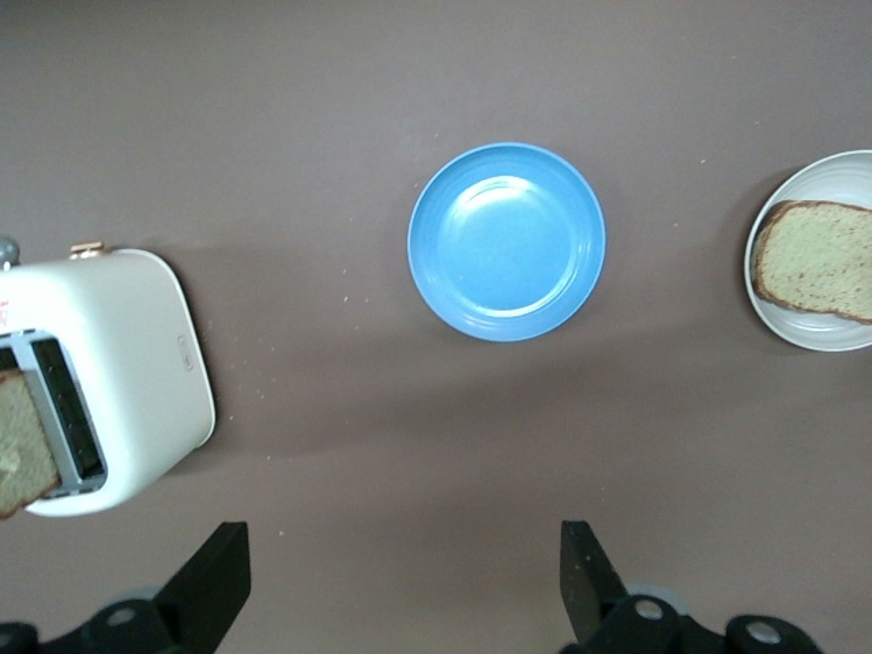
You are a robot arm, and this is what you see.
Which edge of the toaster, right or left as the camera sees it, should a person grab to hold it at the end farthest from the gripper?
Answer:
left
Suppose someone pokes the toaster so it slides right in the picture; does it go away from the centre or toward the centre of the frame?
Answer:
toward the centre
